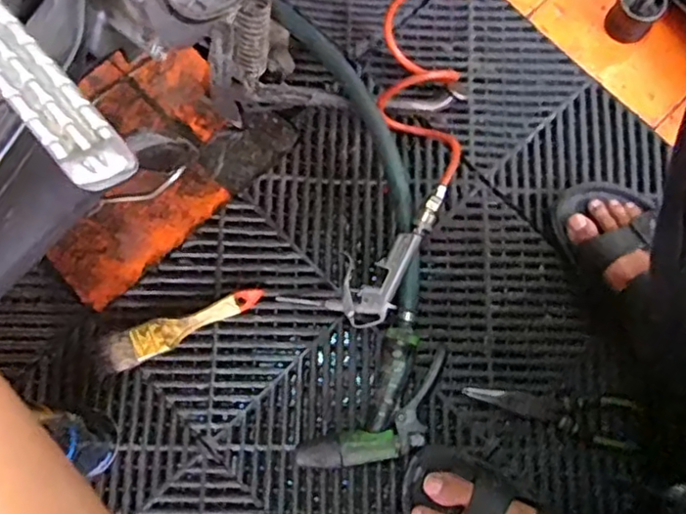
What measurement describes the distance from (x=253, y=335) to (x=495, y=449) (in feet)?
0.876

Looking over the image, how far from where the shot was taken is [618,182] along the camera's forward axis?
0.691 m

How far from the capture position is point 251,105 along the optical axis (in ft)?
2.322

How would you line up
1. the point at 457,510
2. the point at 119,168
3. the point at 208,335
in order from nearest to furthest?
the point at 119,168 → the point at 457,510 → the point at 208,335

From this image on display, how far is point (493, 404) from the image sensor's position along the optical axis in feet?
2.072

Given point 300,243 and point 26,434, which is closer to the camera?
point 26,434

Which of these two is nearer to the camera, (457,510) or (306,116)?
(457,510)

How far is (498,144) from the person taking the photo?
2.379 feet

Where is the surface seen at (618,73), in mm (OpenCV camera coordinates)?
(320, -213, 744)

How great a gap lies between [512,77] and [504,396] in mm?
364

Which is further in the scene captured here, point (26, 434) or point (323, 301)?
point (323, 301)

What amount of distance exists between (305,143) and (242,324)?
213 millimetres

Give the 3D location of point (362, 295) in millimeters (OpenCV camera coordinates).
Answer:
(20, 39, 642)

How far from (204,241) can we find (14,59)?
1.627 feet

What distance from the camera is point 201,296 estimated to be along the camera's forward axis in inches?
26.58

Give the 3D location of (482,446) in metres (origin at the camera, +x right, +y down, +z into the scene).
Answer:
(0.137, 0.186, 0.629)

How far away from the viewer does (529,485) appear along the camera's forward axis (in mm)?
610

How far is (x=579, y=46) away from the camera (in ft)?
2.460

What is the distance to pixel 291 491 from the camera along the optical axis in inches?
24.59

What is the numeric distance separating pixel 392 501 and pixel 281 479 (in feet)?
0.365

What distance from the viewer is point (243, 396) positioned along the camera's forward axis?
2.129 ft

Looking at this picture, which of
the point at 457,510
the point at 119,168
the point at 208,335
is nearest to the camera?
the point at 119,168

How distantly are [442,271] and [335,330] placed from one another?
0.436ft
